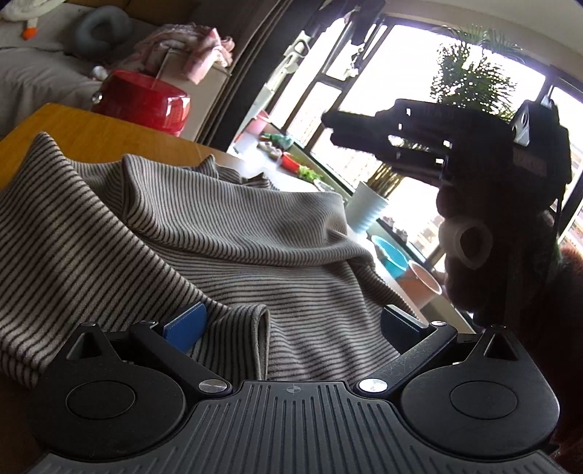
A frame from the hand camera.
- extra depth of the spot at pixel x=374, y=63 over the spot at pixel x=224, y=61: 1638 mm
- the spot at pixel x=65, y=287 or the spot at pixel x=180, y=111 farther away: The spot at pixel x=180, y=111
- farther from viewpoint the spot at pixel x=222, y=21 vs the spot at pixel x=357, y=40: The spot at pixel x=357, y=40
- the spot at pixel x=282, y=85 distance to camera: 3709 mm
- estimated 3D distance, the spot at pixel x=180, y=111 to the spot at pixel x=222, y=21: 921 mm
